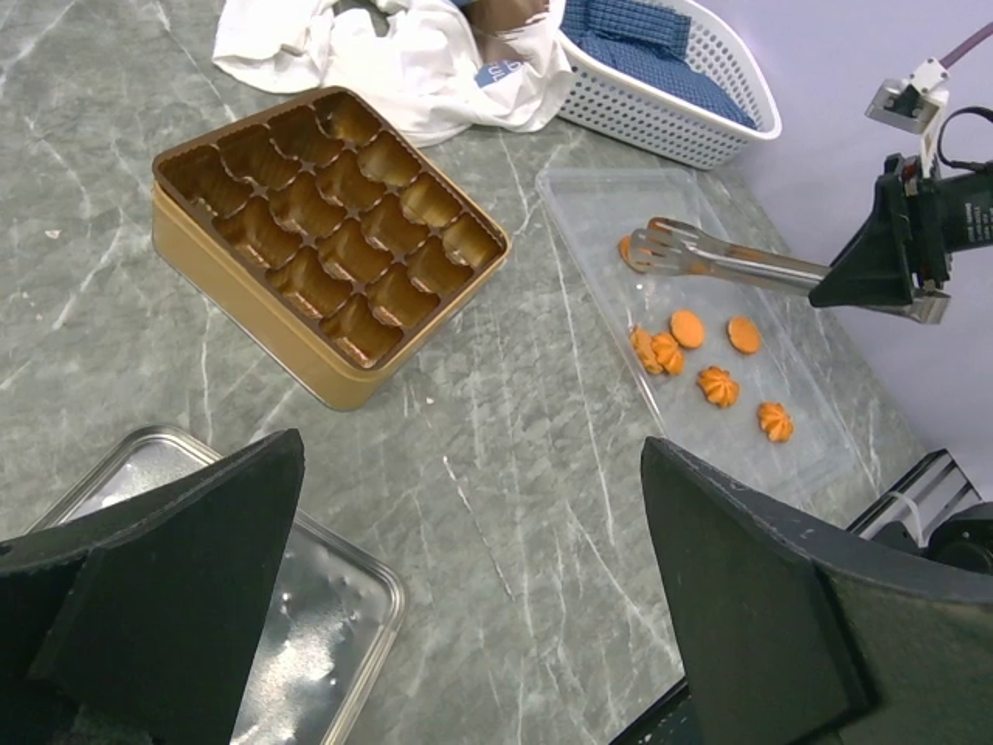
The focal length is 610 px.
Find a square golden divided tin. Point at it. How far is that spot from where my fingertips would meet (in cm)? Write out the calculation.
Where the fingertips would meet: at (470, 449), depth: about 14.9 cm
Square golden divided tin: at (301, 213), depth: about 41.3 cm
Ahead = object depth - fingertip depth = 41.3 - 14.9 = 26.4 cm
Right of the fingertips: about -12.5 cm
Down from the fingertips: about -12.9 cm
Distance = sqrt(ahead^2 + right^2 + down^2) = sqrt(26.4^2 + (-12.5)^2 + (-12.9)^2) = 31.9 cm
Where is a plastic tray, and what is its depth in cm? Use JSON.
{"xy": [598, 205], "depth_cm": 63.5}
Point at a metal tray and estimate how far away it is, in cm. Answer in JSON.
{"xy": [339, 604], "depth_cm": 35.0}
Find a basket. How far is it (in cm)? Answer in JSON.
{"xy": [608, 101], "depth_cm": 63.7}
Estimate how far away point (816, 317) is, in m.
0.743
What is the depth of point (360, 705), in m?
0.332
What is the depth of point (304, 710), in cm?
31.9
